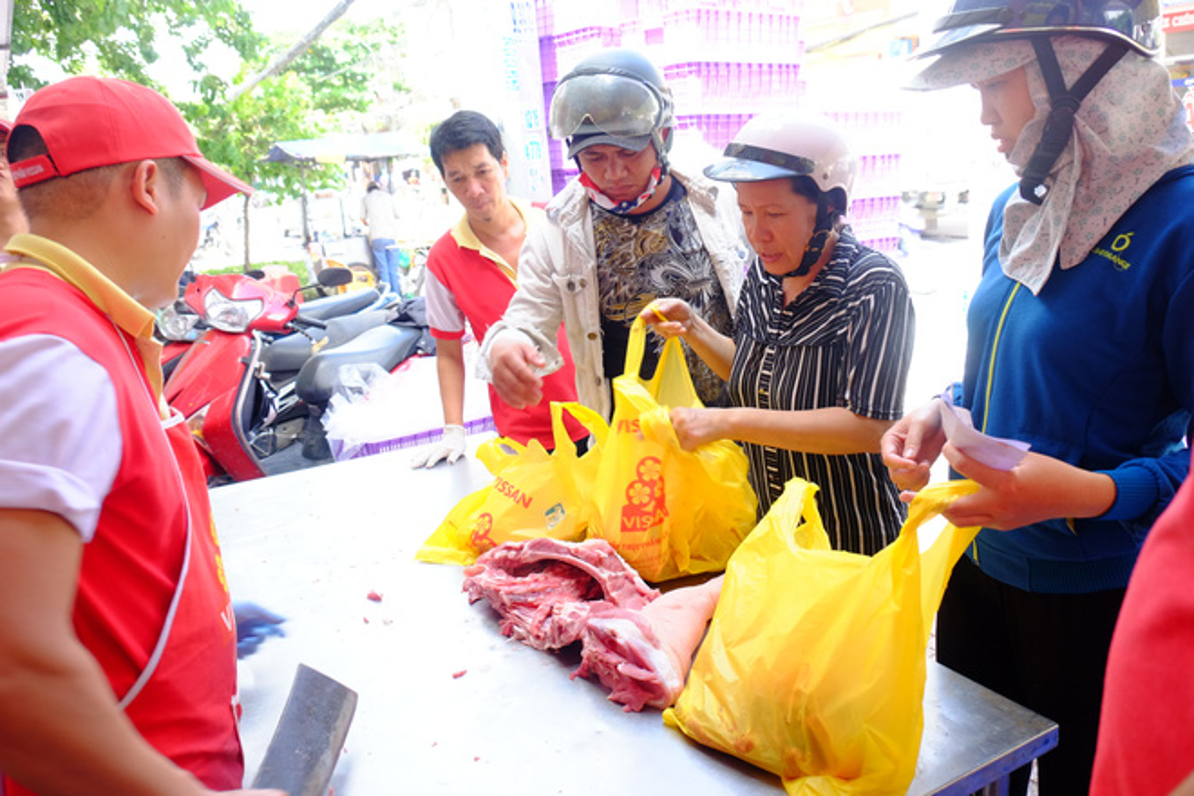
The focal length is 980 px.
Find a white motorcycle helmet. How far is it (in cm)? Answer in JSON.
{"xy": [791, 161], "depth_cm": 153.8}
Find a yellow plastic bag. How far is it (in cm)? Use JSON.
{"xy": [666, 476], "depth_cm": 163.9}
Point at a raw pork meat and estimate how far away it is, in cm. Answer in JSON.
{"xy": [596, 614], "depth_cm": 147.8}
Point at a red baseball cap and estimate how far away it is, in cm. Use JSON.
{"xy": [111, 132], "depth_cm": 115.6}
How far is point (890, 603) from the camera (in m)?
1.173
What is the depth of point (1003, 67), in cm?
134.7
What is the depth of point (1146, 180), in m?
1.292
